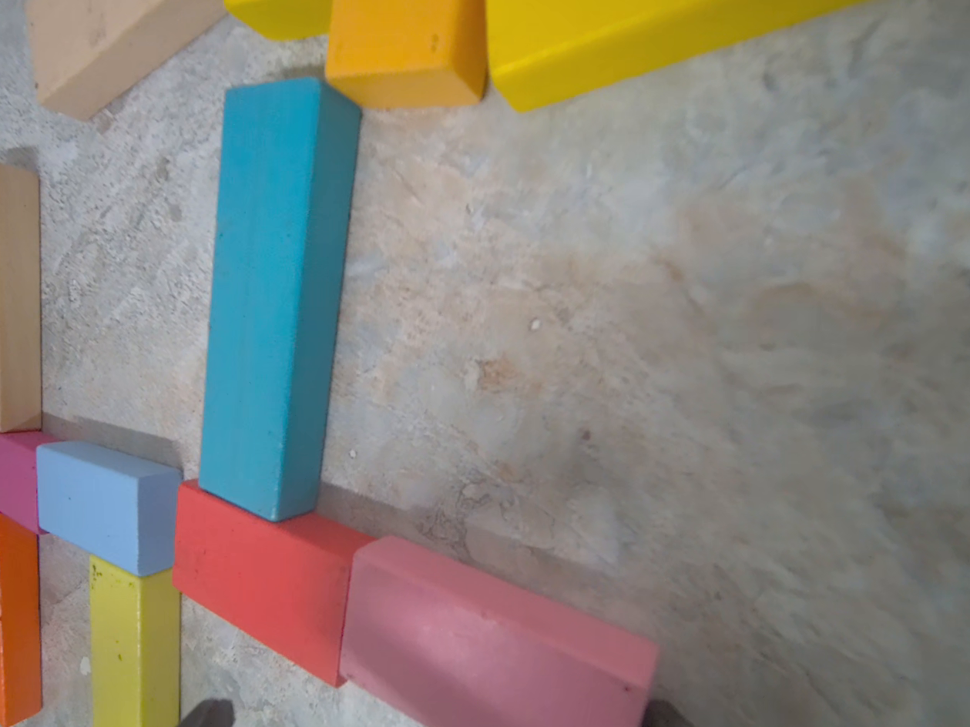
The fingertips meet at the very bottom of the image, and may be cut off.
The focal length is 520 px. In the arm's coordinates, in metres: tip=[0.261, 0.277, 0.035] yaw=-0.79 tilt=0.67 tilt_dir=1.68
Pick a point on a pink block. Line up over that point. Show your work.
Pink block: pixel (492, 680)
Where the gripper would land: (453, 700)
Error right in the image: about 0.008 m
Error up in the image: about 0.006 m
Image right, in the arm's axes = (cos(yaw), sin(yaw)) = (cos(-0.79), sin(-0.79)) = (0.704, -0.710)
Image up, in the arm's axes = (-sin(yaw), cos(yaw)) = (0.710, 0.704)
Move = error right * image right + error up * image up = 0.008 * (0.704, -0.710) + 0.006 * (0.710, 0.704) = (0.010, -0.001) m
New position = tip + move = (0.261, 0.277) + (0.010, -0.001) = (0.271, 0.276) m
Length of the move = sqrt(0.010^2 + (-0.001)^2) = 0.010 m
Lined up before moving (within 0.02 m)? 0.010 < 0.02, so yes
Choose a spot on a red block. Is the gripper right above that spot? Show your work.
Red block: pixel (266, 577)
Where the gripper would land: (453, 700)
Error right in the image: about -0.050 m
Error up in the image: about 0.015 m
Image right, in the arm's axes = (cos(yaw), sin(yaw)) = (cos(-0.79), sin(-0.79)) = (0.704, -0.710)
Image up, in the arm's axes = (-sin(yaw), cos(yaw)) = (0.710, 0.704)
Move = error right * image right + error up * image up = -0.050 * (0.704, -0.710) + 0.015 * (0.710, 0.704) = (-0.025, 0.046) m
New position = tip + move = (0.261, 0.277) + (-0.025, 0.046) = (0.236, 0.323) m
Length of the move = sqrt((-0.025)^2 + 0.046^2) = 0.052 m
Lined up (within 0.02 m)? 0.052 >= 0.02, so no
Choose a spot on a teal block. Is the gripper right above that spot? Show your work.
Teal block: pixel (277, 296)
Where the gripper would land: (453, 700)
Error right in the image: about -0.043 m
Error up in the image: about 0.075 m
Image right, in the arm's axes = (cos(yaw), sin(yaw)) = (cos(-0.79), sin(-0.79)) = (0.704, -0.710)
Image up, in the arm's axes = (-sin(yaw), cos(yaw)) = (0.710, 0.704)
Move = error right * image right + error up * image up = -0.043 * (0.704, -0.710) + 0.075 * (0.710, 0.704) = (0.023, 0.083) m
New position = tip + move = (0.261, 0.277) + (0.023, 0.083) = (0.284, 0.360) m
Length of the move = sqrt(0.023^2 + 0.083^2) = 0.086 m
Lined up (within 0.02 m)? 0.086 >= 0.02, so no
